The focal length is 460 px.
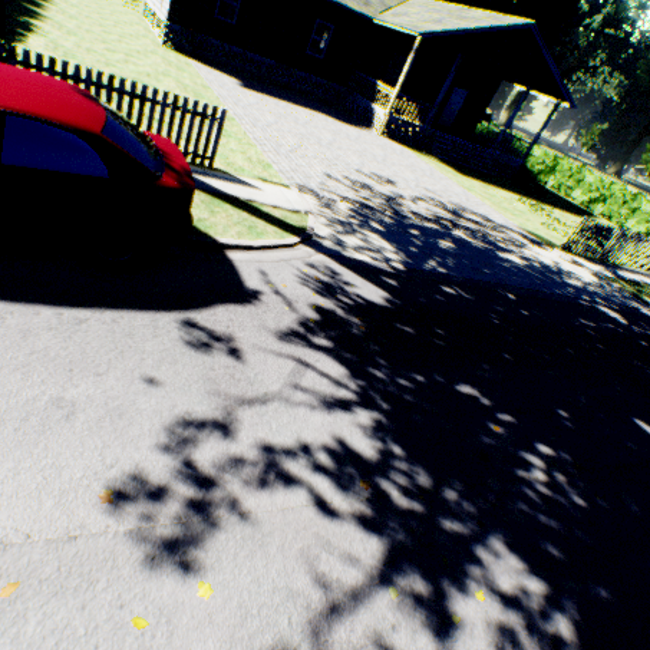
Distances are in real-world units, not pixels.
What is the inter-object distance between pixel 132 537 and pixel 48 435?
3.56 ft

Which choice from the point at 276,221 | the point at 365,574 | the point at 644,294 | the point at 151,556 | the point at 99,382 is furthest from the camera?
the point at 644,294

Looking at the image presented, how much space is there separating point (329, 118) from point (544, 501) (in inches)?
815

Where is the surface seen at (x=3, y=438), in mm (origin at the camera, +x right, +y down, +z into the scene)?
(-2424, 854, 3267)

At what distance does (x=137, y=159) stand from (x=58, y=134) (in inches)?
32.5

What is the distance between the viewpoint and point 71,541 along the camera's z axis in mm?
2906

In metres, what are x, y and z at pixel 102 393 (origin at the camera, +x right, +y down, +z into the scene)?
(-2.00, 0.62, 3.96)

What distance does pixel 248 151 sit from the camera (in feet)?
40.0

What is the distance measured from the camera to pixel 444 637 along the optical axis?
3.46m

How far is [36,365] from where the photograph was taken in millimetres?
3916

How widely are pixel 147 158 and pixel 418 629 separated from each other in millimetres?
5411

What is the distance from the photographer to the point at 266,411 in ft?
15.1

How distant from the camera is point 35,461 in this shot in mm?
3229

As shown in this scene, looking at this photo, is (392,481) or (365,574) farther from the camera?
(392,481)

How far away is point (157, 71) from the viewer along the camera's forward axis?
16.4 m

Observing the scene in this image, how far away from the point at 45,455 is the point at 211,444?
1307 mm

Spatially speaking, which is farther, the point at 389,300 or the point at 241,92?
the point at 241,92

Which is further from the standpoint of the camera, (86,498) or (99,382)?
(99,382)

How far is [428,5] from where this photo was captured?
26880mm

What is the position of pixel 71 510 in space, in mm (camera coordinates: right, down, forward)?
(-1778, 1293, 3064)

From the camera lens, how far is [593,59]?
8021cm

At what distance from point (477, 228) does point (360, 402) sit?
10.9m

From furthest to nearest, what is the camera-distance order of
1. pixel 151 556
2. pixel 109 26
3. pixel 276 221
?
1. pixel 109 26
2. pixel 276 221
3. pixel 151 556
